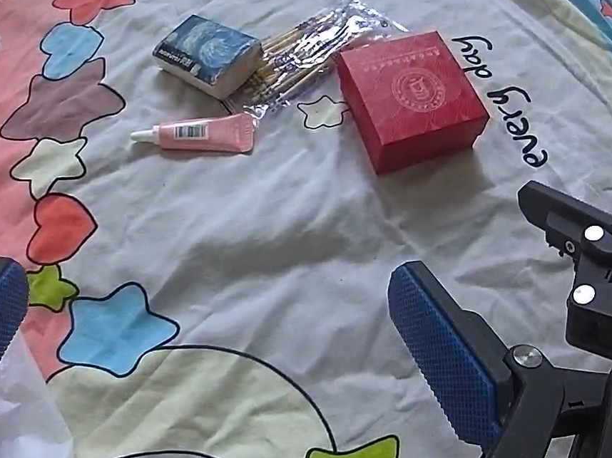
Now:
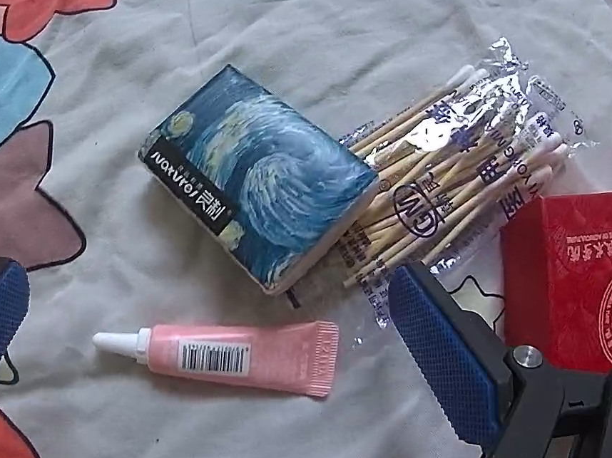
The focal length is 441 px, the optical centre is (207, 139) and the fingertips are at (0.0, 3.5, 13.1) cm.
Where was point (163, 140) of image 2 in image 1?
[164, 44]
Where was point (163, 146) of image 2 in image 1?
[164, 46]
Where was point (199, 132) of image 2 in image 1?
[180, 38]
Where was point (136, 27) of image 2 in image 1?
[147, 11]
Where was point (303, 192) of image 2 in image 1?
[225, 48]
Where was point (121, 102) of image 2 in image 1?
[142, 43]
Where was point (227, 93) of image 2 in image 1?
[193, 23]
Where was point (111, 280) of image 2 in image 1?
[140, 115]
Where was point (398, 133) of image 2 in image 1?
[281, 38]
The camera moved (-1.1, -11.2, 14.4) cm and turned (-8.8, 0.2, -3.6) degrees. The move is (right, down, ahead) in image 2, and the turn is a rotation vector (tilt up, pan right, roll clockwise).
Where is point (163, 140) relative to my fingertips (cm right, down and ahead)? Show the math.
In image 1: (164, 44)
Lens distortion: small
Corrected for the turn = (164, 44) rotated by (8.8, -0.2, 3.6) degrees = (169, -33)
Disparity in y = -33 − 140 = -173 px
Pixels from centre = -33 − 139 = -172 px
Depth = (focal length × move down − pixels from centre × move ahead) / disparity = (441 × (-11.2) − (-172) × 14.4) / (-173) = (-4939.2 − (-2476.8)) / (-173) = -2462.4 / (-173) = 14.2 cm
Right of the camera = (x − centre x) × depth / focal length = (163 − 207) × 14.2 / 441 = -1.4 cm
Down from the camera = (y − centre y) × depth / focal length = (140 − 139) × 14.2 / 441 = 0.0 cm
Offset = (right, down, depth) − fingertips = (-1.4, 0.0, 14.2) − (0.0, 3.5, 13.1) = (-1.4, -3.5, 1.1) cm
Between the fingers? no
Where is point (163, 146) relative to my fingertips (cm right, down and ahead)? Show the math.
In image 1: (164, 46)
Lens distortion: small
Corrected for the turn = (164, 46) rotated by (8.8, -0.2, 3.6) degrees = (169, -30)
Disparity in y = -30 − 146 = -176 px
Pixels from centre = -30 − 139 = -169 px
Depth = (focal length × move down − pixels from centre × move ahead) / disparity = (441 × (-11.2) − (-169) × 14.4) / (-176) = (-4939.2 − (-2433.6)) / (-176) = -2505.6 / (-176) = 14.2 cm
Right of the camera = (x − centre x) × depth / focal length = (163 − 207) × 14.2 / 441 = -1.4 cm
Down from the camera = (y − centre y) × depth / focal length = (146 − 139) × 14.2 / 441 = 0.2 cm
Offset = (right, down, depth) − fingertips = (-1.4, 0.2, 14.2) − (0.0, 3.5, 13.1) = (-1.4, -3.3, 1.1) cm
Between the fingers? no
